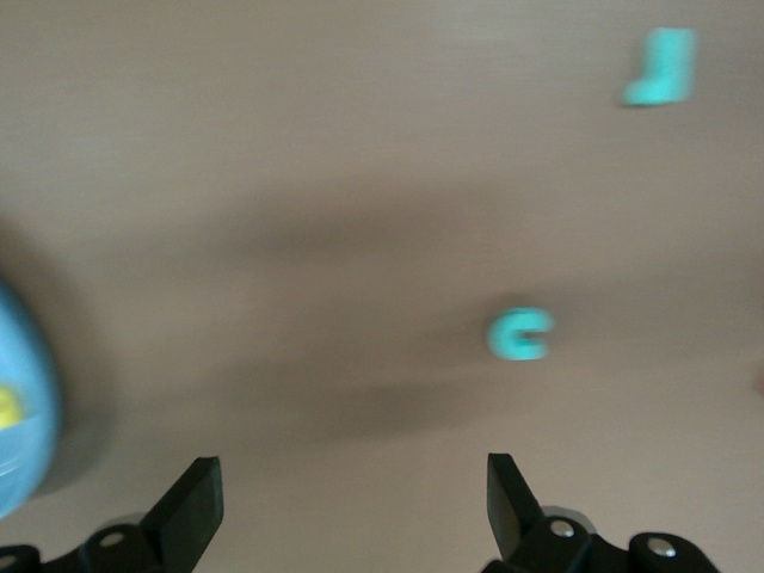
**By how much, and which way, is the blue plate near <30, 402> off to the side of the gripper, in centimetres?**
left: 17.5

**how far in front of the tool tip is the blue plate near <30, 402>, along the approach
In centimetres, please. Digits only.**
7.4

